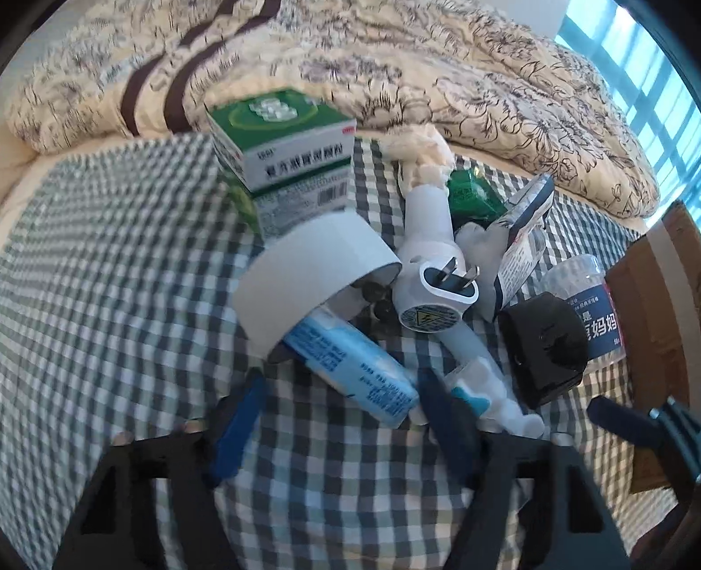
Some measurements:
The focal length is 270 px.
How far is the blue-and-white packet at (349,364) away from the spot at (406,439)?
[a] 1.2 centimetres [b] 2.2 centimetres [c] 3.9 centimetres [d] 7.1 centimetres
d
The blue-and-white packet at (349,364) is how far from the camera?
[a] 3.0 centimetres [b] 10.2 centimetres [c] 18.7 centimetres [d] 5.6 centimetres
b
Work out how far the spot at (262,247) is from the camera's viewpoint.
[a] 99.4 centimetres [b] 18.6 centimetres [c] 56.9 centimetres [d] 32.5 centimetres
b
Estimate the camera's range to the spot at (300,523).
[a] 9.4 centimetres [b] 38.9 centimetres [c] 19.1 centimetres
a
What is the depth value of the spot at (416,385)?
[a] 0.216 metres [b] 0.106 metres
b
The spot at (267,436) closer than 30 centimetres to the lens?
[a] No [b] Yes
b
